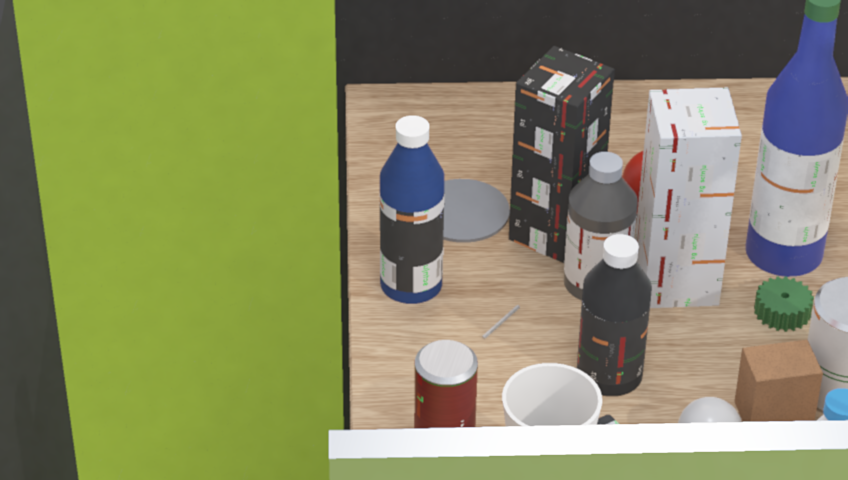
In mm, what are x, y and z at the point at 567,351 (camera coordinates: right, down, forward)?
(133, 104, 2054)

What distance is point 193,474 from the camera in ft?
9.80

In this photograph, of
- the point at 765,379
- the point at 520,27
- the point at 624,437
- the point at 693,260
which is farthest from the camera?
the point at 520,27

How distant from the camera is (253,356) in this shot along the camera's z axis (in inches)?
124.35

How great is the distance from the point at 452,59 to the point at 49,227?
1.20 m

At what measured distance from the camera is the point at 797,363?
194.5 cm

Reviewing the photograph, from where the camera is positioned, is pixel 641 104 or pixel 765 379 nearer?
pixel 765 379

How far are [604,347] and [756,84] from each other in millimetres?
511

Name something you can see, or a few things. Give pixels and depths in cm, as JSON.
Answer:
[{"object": "bottle", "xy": [411, 217], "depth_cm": 202.8}]

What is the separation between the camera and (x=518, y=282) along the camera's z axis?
2.12 metres

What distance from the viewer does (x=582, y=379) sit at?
1.88m

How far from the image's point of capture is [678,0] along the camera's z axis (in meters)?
2.30

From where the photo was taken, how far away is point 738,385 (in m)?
1.99

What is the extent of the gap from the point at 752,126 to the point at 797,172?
0.875 ft

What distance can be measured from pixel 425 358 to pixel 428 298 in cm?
25.3

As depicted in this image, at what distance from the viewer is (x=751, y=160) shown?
2.27 m

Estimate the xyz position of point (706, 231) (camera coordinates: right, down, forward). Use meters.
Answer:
(0.260, -0.008, 2.038)

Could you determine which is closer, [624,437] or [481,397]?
[624,437]
